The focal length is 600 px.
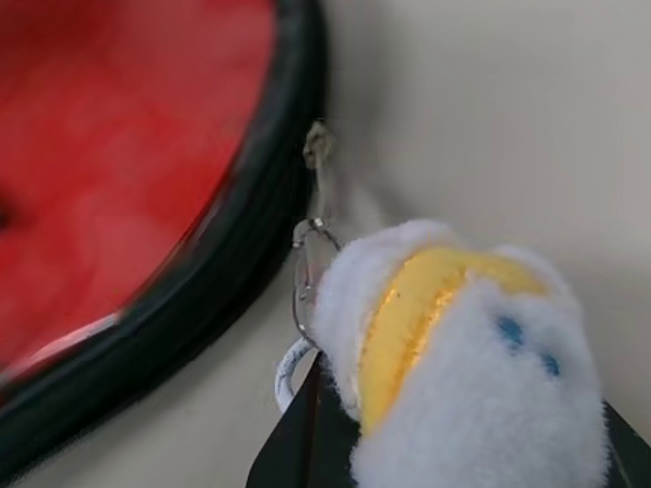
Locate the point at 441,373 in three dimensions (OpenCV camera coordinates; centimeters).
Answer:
(1.2, 1.4, 6.0)

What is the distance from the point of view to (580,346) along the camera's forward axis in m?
0.064

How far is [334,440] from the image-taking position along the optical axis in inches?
2.62

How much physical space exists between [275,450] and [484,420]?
0.025 metres

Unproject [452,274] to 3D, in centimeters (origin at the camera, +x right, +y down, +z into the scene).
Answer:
(1.5, 0.4, 6.8)

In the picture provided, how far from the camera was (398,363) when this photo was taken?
0.208 ft

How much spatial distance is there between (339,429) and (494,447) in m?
0.020

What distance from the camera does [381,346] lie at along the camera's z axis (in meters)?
0.066

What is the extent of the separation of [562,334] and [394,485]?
0.025 metres

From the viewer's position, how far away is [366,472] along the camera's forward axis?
0.060 meters

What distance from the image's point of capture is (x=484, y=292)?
0.065 m

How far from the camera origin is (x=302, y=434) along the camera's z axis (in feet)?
0.229

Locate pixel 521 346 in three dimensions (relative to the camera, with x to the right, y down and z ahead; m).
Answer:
(0.021, 0.011, 0.060)

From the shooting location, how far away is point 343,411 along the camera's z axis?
0.233ft

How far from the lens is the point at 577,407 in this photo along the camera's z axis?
0.060 meters

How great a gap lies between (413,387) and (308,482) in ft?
0.050

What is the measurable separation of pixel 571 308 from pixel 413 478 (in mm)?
29
